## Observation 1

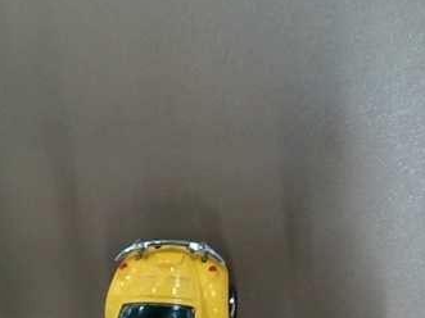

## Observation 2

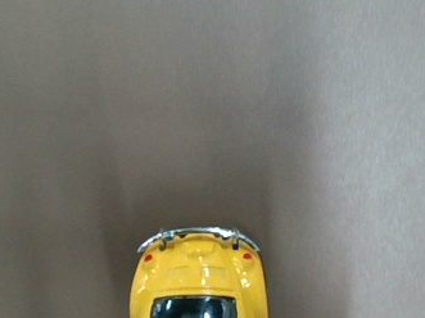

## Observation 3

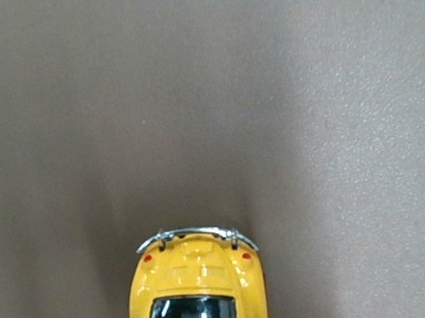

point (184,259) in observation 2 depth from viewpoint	15 centimeters
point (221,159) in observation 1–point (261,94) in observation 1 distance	3 centimeters
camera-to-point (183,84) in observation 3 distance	17 centimeters
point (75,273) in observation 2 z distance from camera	18 centimeters
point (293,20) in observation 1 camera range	18 centimeters
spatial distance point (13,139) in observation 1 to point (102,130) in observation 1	4 centimeters
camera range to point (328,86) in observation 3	17 centimeters
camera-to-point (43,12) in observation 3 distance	18 centimeters
